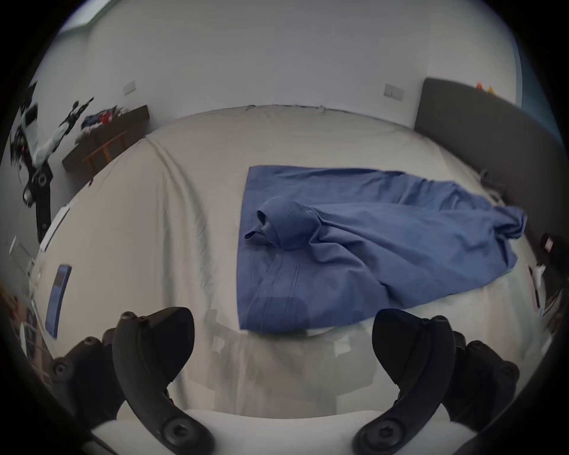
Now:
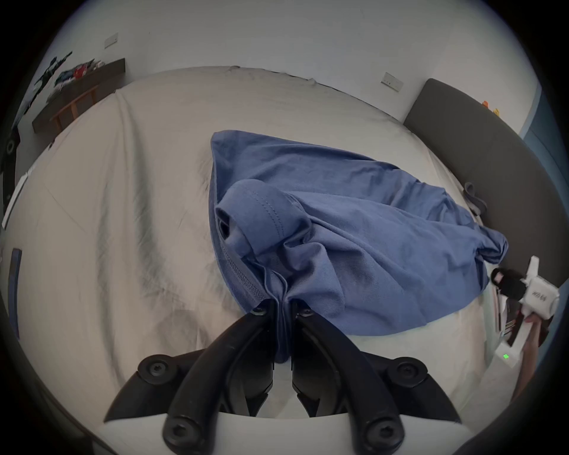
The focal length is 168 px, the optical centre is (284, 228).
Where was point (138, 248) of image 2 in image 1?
[202, 254]
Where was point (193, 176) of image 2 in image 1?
[238, 203]
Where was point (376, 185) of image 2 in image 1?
[384, 191]
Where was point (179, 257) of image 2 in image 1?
[235, 256]
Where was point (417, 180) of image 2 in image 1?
[424, 180]
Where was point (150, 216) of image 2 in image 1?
[209, 231]
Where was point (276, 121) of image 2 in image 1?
[295, 153]
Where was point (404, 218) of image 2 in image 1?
[411, 212]
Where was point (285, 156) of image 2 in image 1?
[306, 180]
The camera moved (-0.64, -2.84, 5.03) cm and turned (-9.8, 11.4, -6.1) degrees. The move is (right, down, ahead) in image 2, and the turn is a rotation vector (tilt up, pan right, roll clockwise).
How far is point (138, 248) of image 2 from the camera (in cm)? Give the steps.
Same point in image 1: (202, 254)
Lens distortion: too large to triangulate
Depth ≈ 10.6 cm
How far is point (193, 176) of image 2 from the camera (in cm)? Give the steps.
Same point in image 1: (238, 203)
Lens distortion: too large to triangulate
Depth ≈ 16.0 cm
